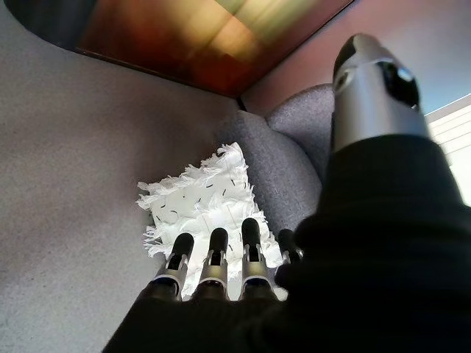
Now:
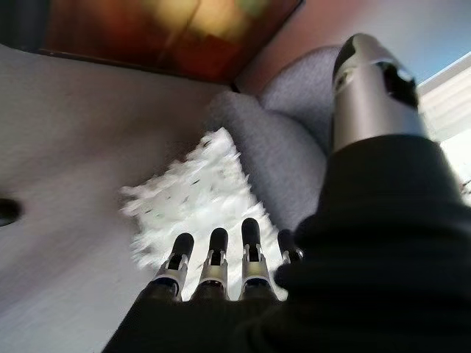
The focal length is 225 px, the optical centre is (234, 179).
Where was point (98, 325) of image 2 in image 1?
[107, 304]
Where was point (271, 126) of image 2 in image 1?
[275, 145]
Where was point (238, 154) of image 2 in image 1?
[246, 166]
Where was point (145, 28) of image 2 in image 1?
[171, 42]
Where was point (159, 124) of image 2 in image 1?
[172, 129]
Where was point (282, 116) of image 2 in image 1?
[285, 137]
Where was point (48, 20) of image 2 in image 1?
[89, 23]
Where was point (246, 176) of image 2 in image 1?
[251, 186]
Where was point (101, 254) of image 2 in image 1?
[115, 241]
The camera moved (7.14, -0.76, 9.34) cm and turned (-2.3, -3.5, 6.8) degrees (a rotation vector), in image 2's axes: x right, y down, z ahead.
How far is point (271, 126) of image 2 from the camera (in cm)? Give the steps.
Same point in image 1: (275, 145)
Lens distortion: small
Corrected for the turn = (275, 145) rotated by (2.3, 3.5, -6.8) degrees = (285, 130)
Parallax in x = 285 - 271 = 14 px
Pixels from centre = 285 - 234 = 51 px
Depth = (focal length * move right - pixels from centre * move ahead) / parallax = (225 * 7.14 - 51 * 9.34) / 14 = (1606.5 - 476.34) / 14 = 1130.16 / 14 = 80.7 cm
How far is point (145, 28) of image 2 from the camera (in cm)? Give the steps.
Same point in image 1: (171, 42)
Lens distortion: small
Corrected for the turn = (171, 42) rotated by (2.3, 3.5, -6.8) degrees = (168, 40)
Parallax in x = 168 - 145 = 23 px
Pixels from centre = 168 - 234 = -66 px
Depth = (focal length * move right - pixels from centre * move ahead) / parallax = (225 * 7.14 - (-66) * 9.34) / 23 = (1606.5 - (-616.44)) / 23 = 2222.94 / 23 = 96.6 cm
